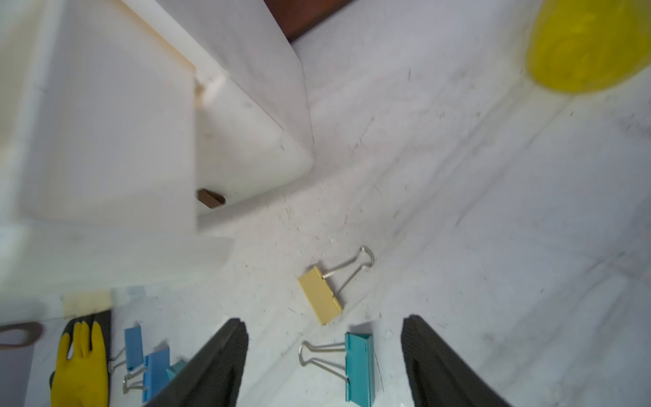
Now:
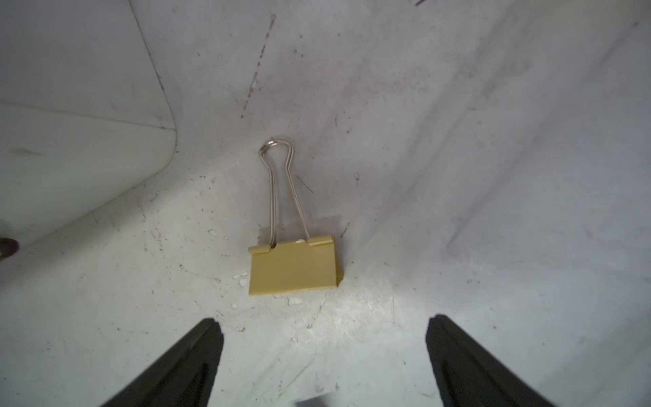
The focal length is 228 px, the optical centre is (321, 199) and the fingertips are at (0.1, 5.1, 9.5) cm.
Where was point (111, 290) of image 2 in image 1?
[251, 240]
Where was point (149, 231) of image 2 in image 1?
[285, 208]
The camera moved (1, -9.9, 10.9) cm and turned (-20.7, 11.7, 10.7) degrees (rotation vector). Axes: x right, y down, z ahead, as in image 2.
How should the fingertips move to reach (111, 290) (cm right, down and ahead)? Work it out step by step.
Same point in image 1: (251, 240)
Lens distortion: small
With the camera's turn undone = (251, 240) rotated by (20.7, -11.7, -10.7) degrees = (199, 175)
Disparity in y = 175 - 290 = -115 px
Pixels from centre = 175 - 199 = -24 px
Depth = (focal length · move down - pixels from centre · move ahead) / disparity = (228 · (-9.9) - (-24) · 10.9) / (-115) = (-2257.2 - (-261.6)) / (-115) = -1995.6 / (-115) = 17.4 cm
Right of the camera ≈ -16.0 cm
Down from the camera ≈ 6.5 cm
From the fingertips = (right, down, depth) - fingertips = (-16.0, 6.5, 17.4) - (0.1, 5.1, 9.5) = (-16.1, 1.4, 7.9) cm
Between the fingers? no
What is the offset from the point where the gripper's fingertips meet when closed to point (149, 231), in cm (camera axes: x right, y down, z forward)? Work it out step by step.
Same point in image 1: (285, 208)
Lens distortion: small
With the camera's turn undone = (285, 208) rotated by (20.7, -11.7, -10.7) degrees = (226, 133)
Disparity in y = 133 - 231 = -98 px
Pixels from centre = 133 - 199 = -66 px
Depth = (focal length · move down - pixels from centre · move ahead) / disparity = (228 · (-9.9) - (-66) · 10.9) / (-98) = (-2257.2 - (-719.4)) / (-98) = -1537.8 / (-98) = 15.7 cm
Right of the camera = (x - centre x) · depth / focal length = (149 - 321) · 15.7 / 228 = -11.8 cm
Down from the camera = (y - centre y) · depth / focal length = (231 - 199) · 15.7 / 228 = 2.2 cm
From the fingertips = (right, down, depth) - fingertips = (-11.8, 2.2, 15.7) - (0.1, 5.1, 9.5) = (-11.9, -2.9, 6.2) cm
Between the fingers? no
